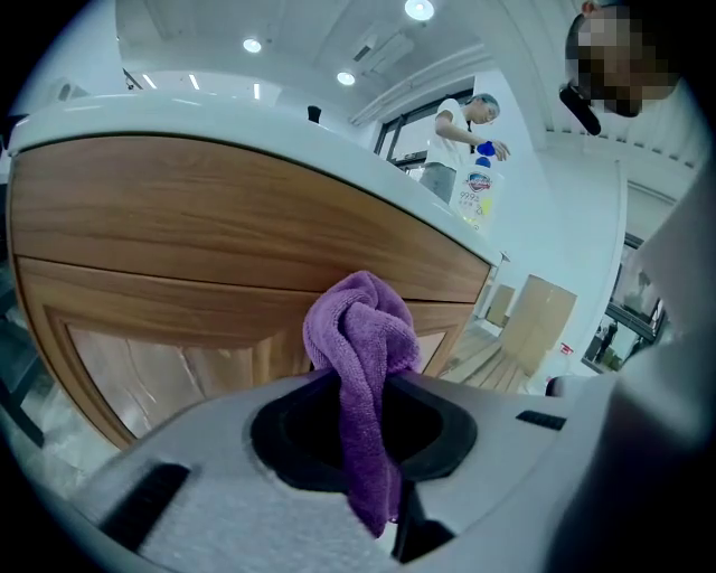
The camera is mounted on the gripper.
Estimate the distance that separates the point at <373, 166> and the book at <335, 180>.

Book not found

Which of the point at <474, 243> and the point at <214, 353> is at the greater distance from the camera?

The point at <474, 243>

